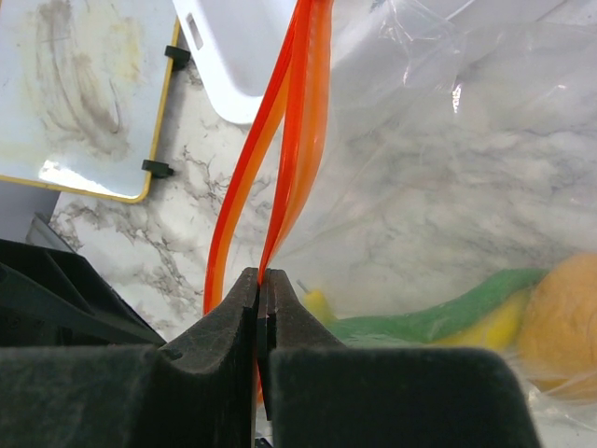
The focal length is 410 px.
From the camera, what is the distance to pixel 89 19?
1.582ft

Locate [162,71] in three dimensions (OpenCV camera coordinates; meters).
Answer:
(-0.171, -0.192, 0.501)

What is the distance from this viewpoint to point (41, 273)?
191 millimetres

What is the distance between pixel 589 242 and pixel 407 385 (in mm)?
311

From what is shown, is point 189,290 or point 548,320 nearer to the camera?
point 548,320

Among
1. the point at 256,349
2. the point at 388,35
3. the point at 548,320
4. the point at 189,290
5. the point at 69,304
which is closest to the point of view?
the point at 256,349

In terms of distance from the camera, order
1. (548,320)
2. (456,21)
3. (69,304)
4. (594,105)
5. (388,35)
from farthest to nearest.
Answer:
(388,35), (456,21), (594,105), (548,320), (69,304)

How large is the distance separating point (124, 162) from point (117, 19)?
179 millimetres

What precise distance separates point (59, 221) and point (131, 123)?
26.4 cm

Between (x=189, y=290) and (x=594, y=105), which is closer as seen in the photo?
(x=594, y=105)

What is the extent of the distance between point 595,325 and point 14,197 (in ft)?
2.50

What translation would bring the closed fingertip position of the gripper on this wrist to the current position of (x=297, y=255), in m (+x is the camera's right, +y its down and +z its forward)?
(0.011, 0.011, 0.249)

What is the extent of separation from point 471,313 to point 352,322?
0.10m

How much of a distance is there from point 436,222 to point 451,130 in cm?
7.8

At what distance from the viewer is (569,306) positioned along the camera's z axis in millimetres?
244

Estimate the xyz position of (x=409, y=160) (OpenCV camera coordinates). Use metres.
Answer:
(0.095, -0.055, 0.353)

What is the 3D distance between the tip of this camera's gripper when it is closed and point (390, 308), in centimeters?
22.0

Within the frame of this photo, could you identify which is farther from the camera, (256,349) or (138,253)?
(138,253)

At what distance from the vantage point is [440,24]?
349 mm

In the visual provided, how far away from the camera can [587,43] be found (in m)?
0.30

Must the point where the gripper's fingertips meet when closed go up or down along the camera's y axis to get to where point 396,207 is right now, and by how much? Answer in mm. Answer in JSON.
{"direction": "up", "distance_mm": 33}

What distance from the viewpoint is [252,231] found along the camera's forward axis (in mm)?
430

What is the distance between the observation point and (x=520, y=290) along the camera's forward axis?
0.925ft

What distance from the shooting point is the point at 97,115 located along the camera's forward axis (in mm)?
483

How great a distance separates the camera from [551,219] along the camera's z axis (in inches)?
11.52

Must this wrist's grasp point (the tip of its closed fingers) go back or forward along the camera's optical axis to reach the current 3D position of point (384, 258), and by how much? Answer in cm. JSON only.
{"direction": "forward", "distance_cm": 20.3}

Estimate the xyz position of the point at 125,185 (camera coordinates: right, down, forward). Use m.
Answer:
(-0.213, -0.048, 0.488)
